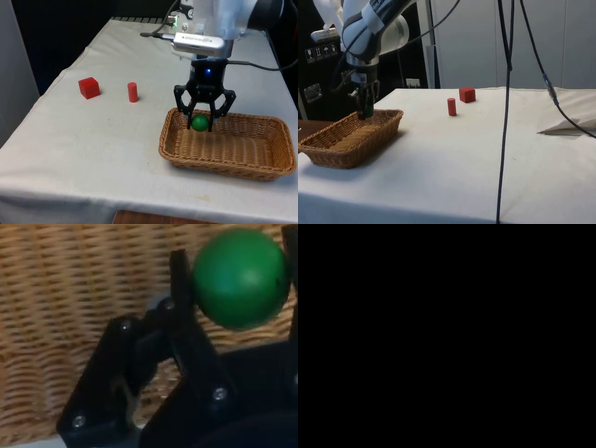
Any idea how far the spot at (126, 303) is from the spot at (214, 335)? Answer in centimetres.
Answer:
About 5.8 centimeters.
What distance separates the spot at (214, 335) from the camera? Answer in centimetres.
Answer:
It's about 34.3 centimeters away.
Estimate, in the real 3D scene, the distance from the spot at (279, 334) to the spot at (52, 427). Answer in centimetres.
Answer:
They're about 14.4 centimeters apart.
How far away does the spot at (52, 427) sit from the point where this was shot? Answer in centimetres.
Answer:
Estimated at 31.6 centimeters.
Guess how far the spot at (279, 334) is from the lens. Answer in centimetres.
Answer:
The camera is 33.5 centimeters from the spot at (279, 334).
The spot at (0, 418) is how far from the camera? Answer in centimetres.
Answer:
Maybe 32.5 centimeters.
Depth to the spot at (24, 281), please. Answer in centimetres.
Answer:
About 33.1 centimeters.
